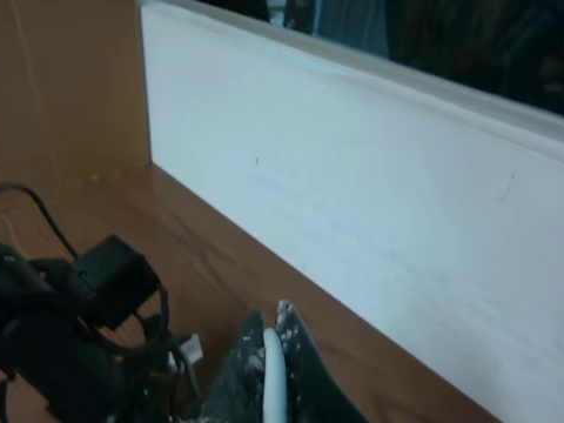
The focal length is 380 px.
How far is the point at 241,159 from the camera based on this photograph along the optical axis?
716 mm

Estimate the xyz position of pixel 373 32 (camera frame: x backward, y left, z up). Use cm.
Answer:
(-91.7, -21.6, 42.8)

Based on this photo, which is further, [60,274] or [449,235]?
[449,235]

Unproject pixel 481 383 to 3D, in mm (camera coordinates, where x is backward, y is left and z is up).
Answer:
(-535, -273, -236)

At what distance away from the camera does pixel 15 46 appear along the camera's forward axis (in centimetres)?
66.2

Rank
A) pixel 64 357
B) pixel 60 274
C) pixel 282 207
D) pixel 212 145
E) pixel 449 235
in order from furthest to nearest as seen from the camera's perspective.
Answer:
pixel 212 145 → pixel 282 207 → pixel 449 235 → pixel 60 274 → pixel 64 357

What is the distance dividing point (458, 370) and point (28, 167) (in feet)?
2.872

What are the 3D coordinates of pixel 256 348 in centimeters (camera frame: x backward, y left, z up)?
(-7.9, 0.5, -2.9)

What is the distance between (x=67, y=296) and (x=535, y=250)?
1.530 feet

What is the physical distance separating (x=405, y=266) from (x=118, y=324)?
393 mm

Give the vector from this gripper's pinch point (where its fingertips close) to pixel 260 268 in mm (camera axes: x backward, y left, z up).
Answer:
(-613, 36, -71)

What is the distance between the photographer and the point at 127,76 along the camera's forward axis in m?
0.822

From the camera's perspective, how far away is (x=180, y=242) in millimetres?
736

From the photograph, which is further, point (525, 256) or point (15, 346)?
point (525, 256)

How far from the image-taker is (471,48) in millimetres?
850

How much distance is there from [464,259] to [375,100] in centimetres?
22.8

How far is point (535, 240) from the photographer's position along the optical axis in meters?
0.424

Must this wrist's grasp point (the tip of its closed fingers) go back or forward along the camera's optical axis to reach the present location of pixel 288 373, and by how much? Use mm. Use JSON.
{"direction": "back", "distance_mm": 18}

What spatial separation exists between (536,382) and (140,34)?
2.986 feet

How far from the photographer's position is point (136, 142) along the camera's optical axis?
0.912 metres

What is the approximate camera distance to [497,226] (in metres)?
0.445

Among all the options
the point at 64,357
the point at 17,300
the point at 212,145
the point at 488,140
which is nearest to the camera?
the point at 17,300

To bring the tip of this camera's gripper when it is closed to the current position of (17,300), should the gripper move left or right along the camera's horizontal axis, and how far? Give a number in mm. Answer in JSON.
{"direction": "left", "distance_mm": 159}

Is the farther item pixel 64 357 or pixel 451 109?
pixel 451 109

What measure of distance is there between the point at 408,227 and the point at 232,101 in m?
0.372

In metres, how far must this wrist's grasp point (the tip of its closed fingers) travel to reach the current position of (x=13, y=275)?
0.227

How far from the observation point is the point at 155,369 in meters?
0.370
